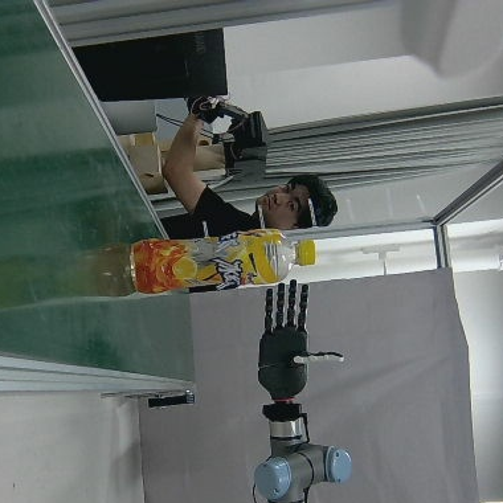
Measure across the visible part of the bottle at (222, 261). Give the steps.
Physical size ≈ 6.3 cm
Edge pixels: (221, 237), (225, 287)
Size in the image = √((225 - 221)² + (287 - 237)²) = 50 px
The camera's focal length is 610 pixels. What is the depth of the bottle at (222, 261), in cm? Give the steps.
Distance = focal length · physical size / size in the image = 610 · 6.3 / 50 = 76.9 cm
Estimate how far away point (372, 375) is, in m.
1.740
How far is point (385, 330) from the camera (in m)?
1.749
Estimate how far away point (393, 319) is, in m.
1.749
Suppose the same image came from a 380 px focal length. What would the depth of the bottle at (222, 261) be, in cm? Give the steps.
Distance = focal length · physical size / size in the image = 380 · 6.3 / 50 = 47.9 cm
